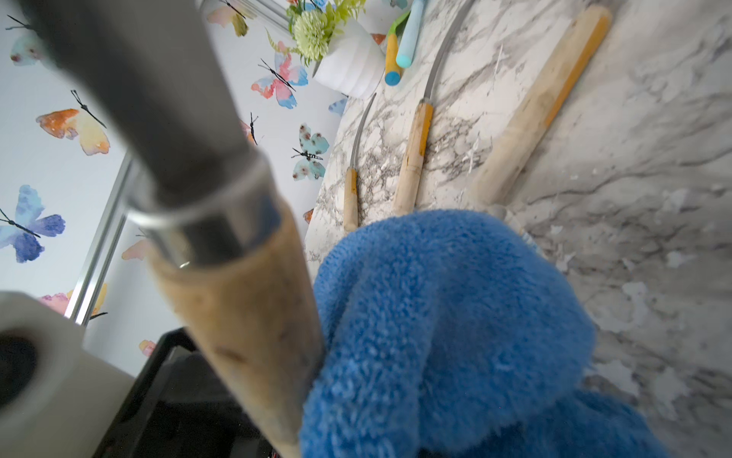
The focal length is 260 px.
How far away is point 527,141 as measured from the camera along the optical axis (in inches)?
6.72

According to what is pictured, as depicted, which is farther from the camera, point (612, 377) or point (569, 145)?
point (569, 145)

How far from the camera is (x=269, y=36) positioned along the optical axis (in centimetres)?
66.3

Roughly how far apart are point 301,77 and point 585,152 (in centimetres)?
72.4

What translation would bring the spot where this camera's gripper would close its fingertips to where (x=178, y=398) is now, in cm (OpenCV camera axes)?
(-8.3, 1.9, 1.6)

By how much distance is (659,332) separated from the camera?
109 millimetres

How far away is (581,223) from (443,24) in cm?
33.0

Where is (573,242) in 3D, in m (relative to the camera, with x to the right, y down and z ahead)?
(0.117, 0.008, 0.146)

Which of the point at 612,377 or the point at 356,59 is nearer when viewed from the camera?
the point at 612,377

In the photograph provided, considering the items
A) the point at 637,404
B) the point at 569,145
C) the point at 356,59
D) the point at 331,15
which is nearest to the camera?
the point at 637,404

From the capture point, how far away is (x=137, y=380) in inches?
4.84

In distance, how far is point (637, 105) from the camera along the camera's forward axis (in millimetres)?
138

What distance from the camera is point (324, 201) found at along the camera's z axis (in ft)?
2.03

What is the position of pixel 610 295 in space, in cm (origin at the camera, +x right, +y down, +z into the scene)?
(12.0, 3.1, 12.5)

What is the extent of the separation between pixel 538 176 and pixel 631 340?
0.10 m

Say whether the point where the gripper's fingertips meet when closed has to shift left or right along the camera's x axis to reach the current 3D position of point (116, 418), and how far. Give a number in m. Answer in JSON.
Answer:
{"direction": "left", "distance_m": 0.110}

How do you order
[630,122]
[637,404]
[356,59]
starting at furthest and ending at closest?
1. [356,59]
2. [630,122]
3. [637,404]

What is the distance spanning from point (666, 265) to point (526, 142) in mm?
94

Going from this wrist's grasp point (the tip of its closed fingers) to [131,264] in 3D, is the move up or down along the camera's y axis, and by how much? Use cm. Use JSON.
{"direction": "down", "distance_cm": 2.8}

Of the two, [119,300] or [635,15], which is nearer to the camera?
[635,15]

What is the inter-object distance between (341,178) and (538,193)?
43.2 cm

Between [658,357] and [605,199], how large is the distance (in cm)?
7.3

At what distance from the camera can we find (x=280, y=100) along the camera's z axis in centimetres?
69.3

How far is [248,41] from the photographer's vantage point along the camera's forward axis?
64.7cm

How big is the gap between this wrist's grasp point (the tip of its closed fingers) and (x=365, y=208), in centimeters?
32.0

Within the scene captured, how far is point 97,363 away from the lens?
104 millimetres

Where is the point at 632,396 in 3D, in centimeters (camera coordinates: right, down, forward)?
(11.4, 6.8, 11.0)
